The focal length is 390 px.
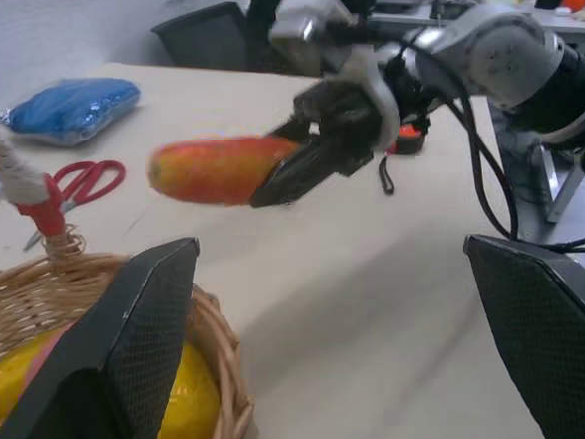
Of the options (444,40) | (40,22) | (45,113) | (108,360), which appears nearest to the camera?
(108,360)

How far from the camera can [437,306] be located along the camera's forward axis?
329 millimetres

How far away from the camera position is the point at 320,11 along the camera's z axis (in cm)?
21.7

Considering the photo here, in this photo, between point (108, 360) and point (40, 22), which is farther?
point (40, 22)

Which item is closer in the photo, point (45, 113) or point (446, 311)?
point (446, 311)

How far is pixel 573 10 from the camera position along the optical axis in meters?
1.275

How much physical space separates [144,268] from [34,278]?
22.3cm

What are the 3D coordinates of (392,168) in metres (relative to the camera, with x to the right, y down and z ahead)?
(0.127, -0.065, 0.504)

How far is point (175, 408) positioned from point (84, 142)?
52.8 cm

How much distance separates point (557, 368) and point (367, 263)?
303 millimetres

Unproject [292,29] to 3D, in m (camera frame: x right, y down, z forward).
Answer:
(0.000, -0.104, 0.215)

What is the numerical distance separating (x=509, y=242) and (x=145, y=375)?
81 mm

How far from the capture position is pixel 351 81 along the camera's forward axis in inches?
9.57

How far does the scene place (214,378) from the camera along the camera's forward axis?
223 millimetres

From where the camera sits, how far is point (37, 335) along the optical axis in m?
0.265

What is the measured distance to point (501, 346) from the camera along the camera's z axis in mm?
86

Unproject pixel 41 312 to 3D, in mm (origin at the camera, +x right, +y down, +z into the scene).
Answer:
(-170, 63, 260)

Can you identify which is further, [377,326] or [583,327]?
[377,326]

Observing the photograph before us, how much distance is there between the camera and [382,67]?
263mm

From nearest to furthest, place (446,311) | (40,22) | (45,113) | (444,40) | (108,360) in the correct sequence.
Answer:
1. (108,360)
2. (444,40)
3. (446,311)
4. (45,113)
5. (40,22)

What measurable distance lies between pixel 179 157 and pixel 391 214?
0.890 ft

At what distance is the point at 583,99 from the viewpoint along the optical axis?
0.281 metres

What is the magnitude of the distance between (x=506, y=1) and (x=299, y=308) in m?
1.474
